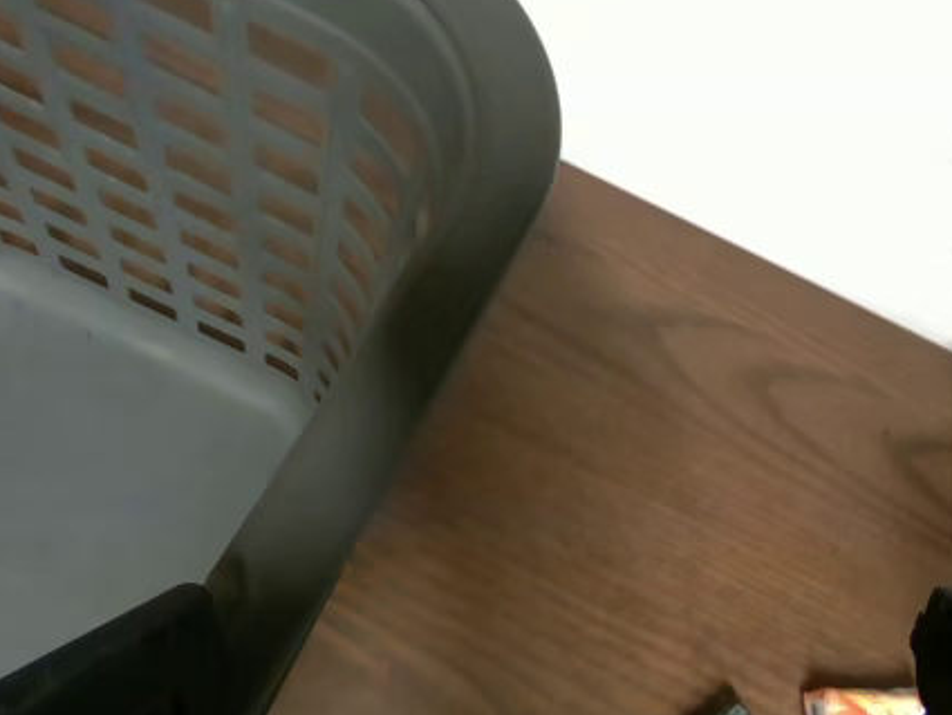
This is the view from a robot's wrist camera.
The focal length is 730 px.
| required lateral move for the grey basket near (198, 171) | Left. |
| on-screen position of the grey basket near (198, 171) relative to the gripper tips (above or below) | Above. |
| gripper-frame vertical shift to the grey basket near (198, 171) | 2.3 centimeters up. |
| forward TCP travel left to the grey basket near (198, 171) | 19.2 centimeters. |
